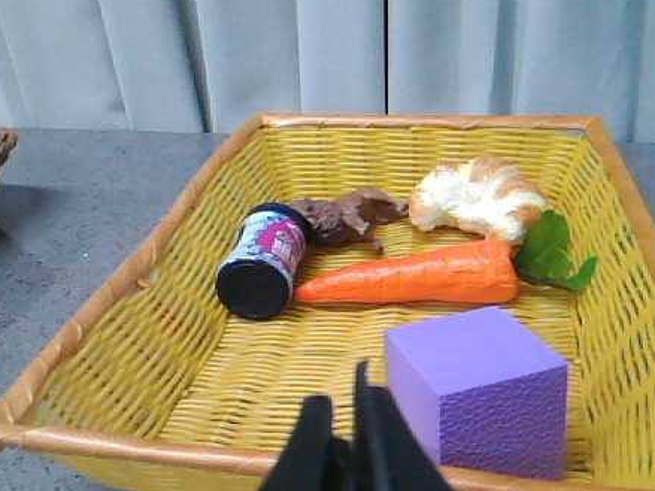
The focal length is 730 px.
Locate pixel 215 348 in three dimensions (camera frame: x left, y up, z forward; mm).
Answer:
(67, -61, 439)

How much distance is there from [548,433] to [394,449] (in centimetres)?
23.9

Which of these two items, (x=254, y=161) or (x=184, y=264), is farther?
(x=254, y=161)

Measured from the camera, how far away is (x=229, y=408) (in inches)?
15.43

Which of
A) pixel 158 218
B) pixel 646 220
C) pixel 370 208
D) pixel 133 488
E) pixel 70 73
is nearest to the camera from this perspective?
pixel 133 488

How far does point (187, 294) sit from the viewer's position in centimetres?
44.8

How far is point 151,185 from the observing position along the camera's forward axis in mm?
666

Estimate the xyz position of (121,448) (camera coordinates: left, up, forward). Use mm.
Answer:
(77, -76, 277)

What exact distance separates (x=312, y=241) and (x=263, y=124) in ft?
0.42

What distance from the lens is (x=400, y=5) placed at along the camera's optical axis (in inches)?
26.46

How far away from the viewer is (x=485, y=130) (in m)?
0.58

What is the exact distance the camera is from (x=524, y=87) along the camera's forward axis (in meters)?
0.69

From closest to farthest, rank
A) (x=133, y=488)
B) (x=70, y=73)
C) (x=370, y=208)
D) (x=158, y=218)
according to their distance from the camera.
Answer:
(x=133, y=488) < (x=370, y=208) < (x=158, y=218) < (x=70, y=73)

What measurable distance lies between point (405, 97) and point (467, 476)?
0.52m

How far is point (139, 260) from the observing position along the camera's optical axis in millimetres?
432

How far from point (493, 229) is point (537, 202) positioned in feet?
0.12

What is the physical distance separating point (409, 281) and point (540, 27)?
12.92 inches

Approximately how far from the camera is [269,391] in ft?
1.33

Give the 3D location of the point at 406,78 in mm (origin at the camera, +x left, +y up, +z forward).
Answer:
(-77, 162, 711)

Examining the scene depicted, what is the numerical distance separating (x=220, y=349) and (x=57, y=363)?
0.390 feet

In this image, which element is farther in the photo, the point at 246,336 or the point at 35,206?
the point at 35,206

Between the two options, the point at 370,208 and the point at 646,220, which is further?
the point at 370,208

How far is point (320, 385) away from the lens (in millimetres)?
406
